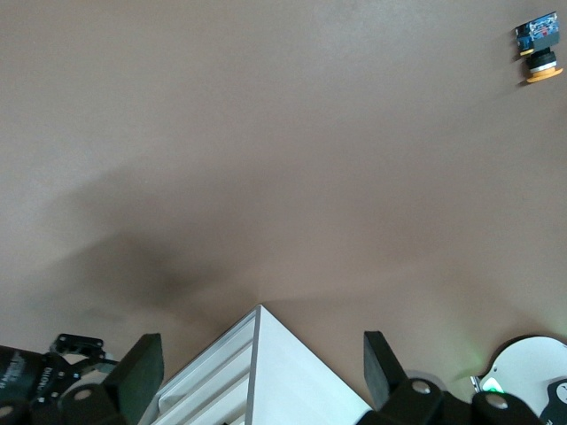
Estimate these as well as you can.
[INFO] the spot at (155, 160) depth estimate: 20.1 in
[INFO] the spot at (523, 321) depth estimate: 23.9 in
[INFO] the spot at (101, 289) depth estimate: 22.7 in
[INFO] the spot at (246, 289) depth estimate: 22.8 in
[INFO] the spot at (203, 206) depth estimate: 21.0 in
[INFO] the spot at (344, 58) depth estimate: 18.5 in
